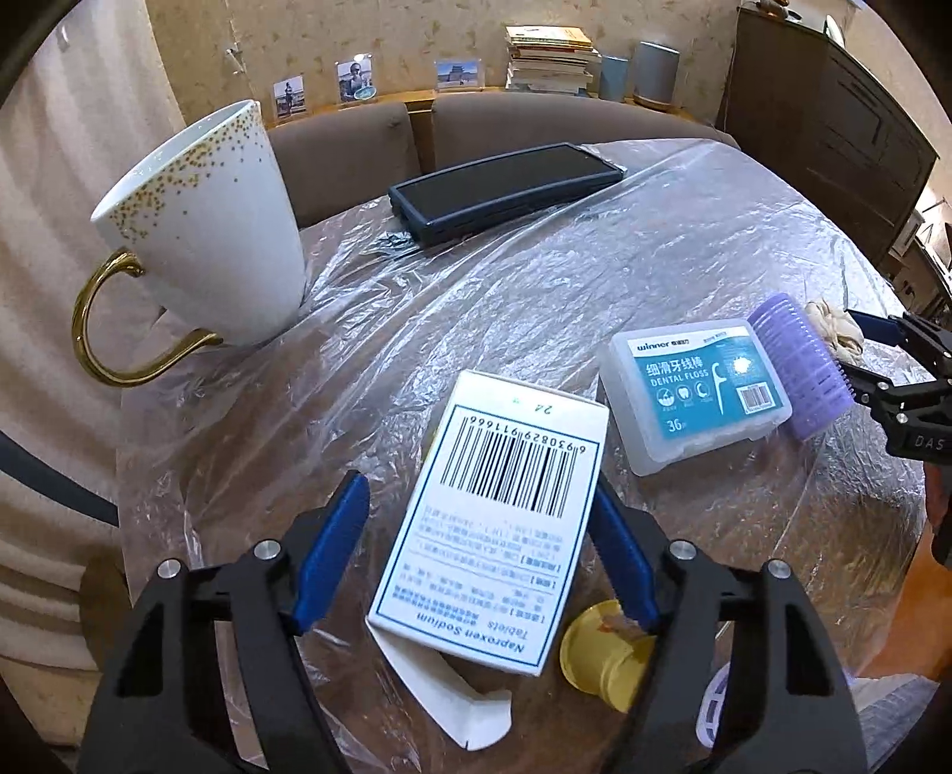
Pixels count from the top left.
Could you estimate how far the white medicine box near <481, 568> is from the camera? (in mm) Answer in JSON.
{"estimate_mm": 64}
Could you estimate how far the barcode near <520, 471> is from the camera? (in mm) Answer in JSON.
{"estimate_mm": 74}
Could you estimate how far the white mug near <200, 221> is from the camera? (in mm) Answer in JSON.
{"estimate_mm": 97}
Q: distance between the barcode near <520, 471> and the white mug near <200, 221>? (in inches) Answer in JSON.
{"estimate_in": 5}
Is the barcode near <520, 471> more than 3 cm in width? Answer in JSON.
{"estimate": false}
